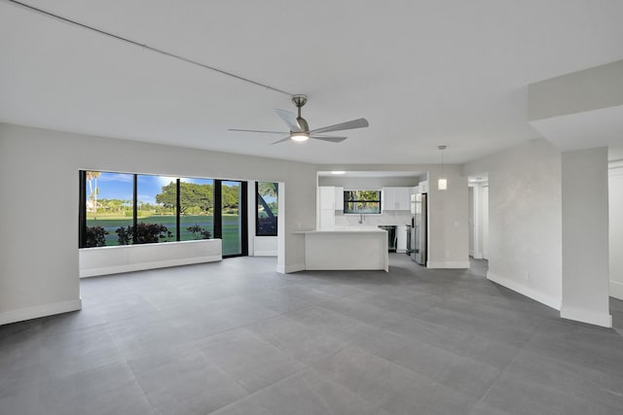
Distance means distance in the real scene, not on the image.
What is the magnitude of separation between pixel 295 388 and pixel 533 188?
466cm

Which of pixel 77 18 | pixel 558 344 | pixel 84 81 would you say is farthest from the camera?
pixel 558 344

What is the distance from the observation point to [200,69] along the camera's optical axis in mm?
2303

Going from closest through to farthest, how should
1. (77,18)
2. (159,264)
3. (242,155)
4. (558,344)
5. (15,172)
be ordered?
(77,18)
(558,344)
(15,172)
(242,155)
(159,264)

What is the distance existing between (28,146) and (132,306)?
2.56m

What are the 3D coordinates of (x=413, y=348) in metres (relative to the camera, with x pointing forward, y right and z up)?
(2.98, 1.04, -1.44)

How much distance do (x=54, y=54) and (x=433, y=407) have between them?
371 cm

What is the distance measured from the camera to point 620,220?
4.58 metres

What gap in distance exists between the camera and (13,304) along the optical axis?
12.3 feet

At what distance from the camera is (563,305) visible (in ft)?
12.6

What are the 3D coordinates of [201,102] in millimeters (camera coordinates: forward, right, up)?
(2998, -1126, 1081)

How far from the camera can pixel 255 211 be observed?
9.13 meters

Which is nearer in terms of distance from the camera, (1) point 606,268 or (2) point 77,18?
(2) point 77,18

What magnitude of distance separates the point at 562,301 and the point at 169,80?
5.28m

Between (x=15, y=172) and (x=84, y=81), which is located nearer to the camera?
(x=84, y=81)

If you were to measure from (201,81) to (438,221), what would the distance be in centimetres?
624

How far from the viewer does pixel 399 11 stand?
1.61m

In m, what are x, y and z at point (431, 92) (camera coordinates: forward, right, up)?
(2.75, 1.13, 1.08)

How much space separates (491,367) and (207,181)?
807 centimetres

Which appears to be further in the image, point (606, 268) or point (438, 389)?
point (606, 268)

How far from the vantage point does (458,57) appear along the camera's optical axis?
211cm

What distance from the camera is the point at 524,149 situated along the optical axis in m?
4.86

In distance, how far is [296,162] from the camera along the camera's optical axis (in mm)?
6785
